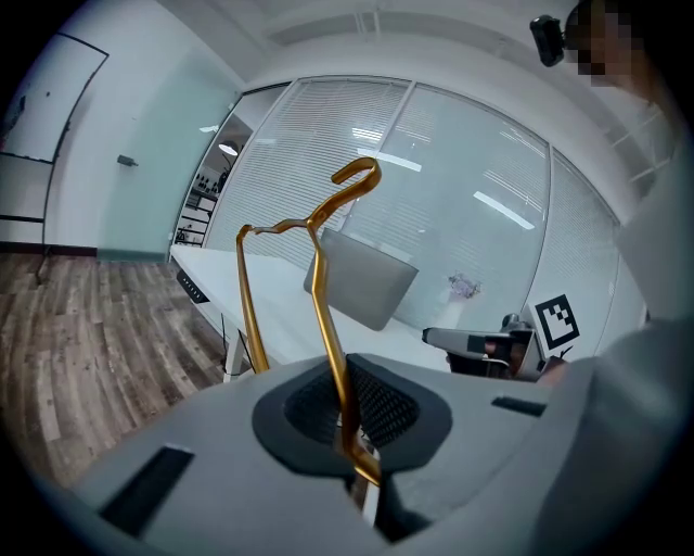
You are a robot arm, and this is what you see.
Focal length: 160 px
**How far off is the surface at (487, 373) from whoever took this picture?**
approximately 14.9 cm

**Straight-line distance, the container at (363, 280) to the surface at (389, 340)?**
approximately 20.9 cm

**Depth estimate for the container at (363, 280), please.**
approximately 51.8 cm

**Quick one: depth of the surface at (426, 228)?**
approximately 77.0 cm

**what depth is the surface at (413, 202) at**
approximately 78.4 cm

